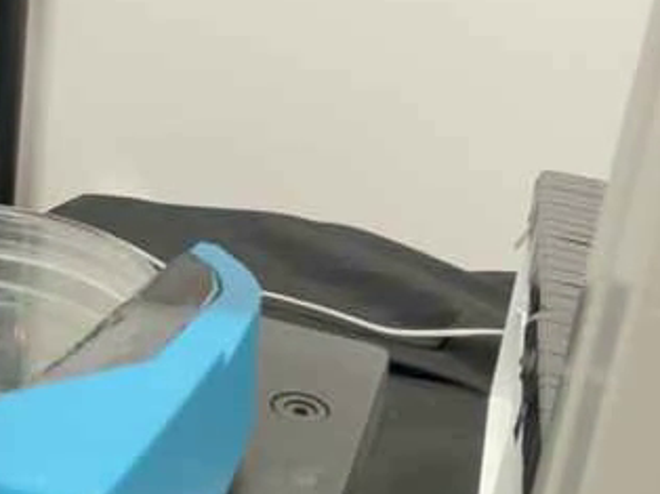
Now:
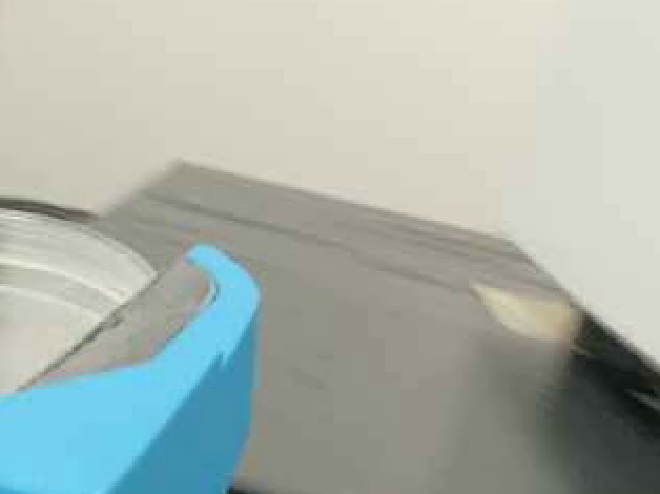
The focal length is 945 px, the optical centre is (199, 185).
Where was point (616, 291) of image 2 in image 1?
out of view
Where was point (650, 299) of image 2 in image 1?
out of view
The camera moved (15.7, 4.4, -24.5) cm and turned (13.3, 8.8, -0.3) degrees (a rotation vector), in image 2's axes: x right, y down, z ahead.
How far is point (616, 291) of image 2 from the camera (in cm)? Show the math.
Match in image 1: out of view, so can't triangulate
Depth by eye ~ 46.8 cm
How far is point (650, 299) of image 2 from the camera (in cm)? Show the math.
Match in image 1: out of view, so can't triangulate
Depth by eye ~ 43.5 cm
